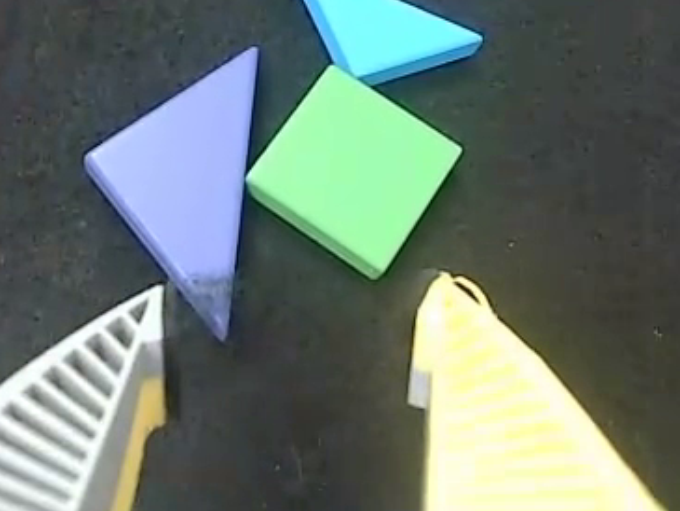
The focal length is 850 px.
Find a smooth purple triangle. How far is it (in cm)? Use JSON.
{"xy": [179, 178], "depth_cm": 17.6}
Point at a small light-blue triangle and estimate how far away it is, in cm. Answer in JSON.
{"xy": [384, 32], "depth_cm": 19.4}
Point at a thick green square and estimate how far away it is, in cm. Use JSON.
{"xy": [353, 166], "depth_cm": 18.0}
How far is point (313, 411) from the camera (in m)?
0.170
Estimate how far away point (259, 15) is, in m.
0.204
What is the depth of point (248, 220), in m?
0.183
